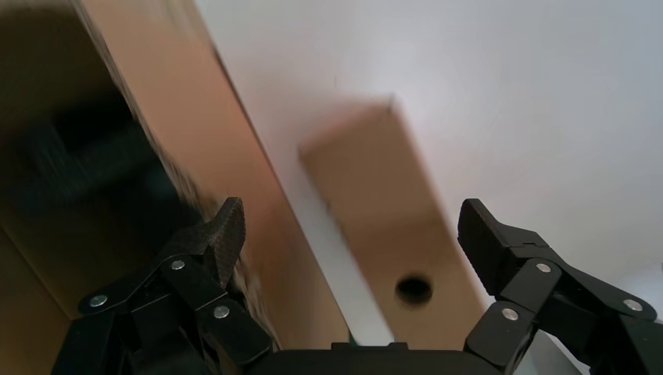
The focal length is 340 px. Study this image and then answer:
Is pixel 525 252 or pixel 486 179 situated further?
pixel 486 179

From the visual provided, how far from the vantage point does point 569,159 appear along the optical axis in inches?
14.23

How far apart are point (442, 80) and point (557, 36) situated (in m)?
0.112

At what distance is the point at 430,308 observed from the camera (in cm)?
16.9

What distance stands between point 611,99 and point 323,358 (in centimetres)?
41.0

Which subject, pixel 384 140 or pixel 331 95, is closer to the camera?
pixel 384 140

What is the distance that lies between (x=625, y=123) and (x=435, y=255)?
333 millimetres

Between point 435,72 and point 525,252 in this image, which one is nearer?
point 525,252

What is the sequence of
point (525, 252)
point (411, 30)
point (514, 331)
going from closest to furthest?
point (514, 331), point (525, 252), point (411, 30)

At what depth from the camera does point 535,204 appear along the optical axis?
0.380 meters

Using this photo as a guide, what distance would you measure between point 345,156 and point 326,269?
28.3cm

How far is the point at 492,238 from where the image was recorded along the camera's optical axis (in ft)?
0.421

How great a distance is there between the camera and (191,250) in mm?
114

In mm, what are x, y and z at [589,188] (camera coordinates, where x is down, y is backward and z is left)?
(-3, -374, -285)

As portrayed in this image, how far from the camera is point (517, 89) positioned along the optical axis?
1.092ft

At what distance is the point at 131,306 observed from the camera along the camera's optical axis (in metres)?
0.094

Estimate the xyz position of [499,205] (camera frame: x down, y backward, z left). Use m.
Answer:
(0.015, -0.379, -0.186)

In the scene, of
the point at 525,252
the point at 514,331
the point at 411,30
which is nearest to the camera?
the point at 514,331

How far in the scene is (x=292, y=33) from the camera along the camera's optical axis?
12.21 inches

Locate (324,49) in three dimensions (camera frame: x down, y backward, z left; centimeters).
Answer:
(-13.2, -31.6, 0.8)

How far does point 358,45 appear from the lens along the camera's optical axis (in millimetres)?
315

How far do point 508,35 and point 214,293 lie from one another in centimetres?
34.4

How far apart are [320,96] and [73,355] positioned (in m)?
0.291
